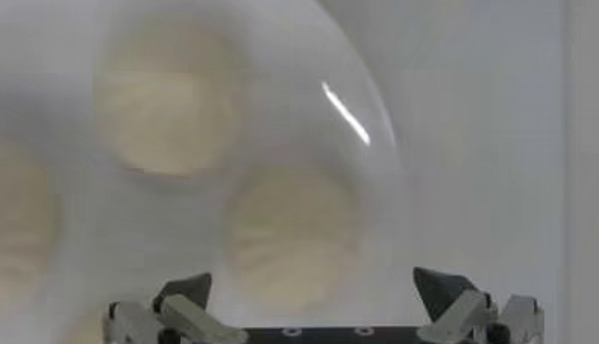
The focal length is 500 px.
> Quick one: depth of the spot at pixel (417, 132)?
About 349 mm.
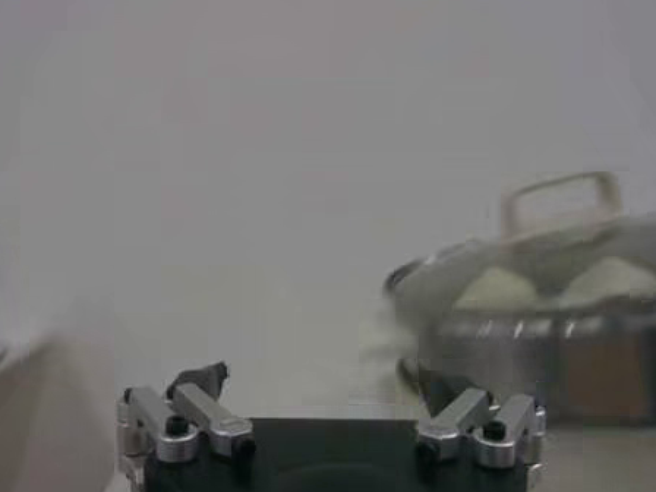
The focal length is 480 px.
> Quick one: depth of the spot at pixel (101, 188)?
About 661 mm.
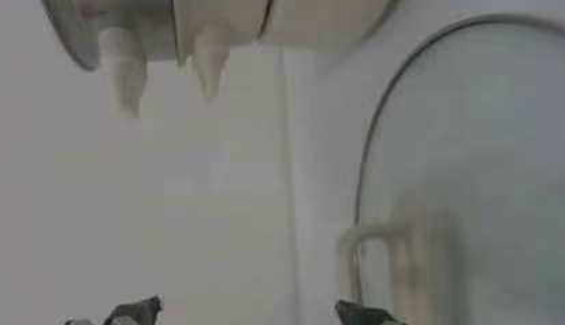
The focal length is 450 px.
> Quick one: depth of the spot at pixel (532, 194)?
About 214 mm.
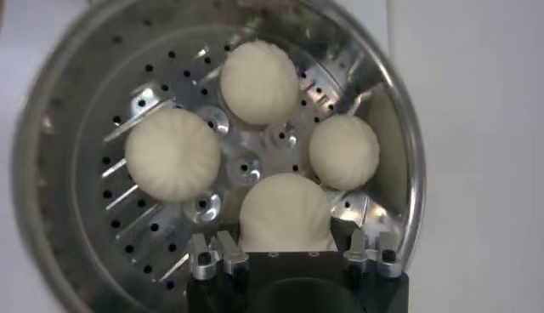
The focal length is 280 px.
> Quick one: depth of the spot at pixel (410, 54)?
About 502 mm.
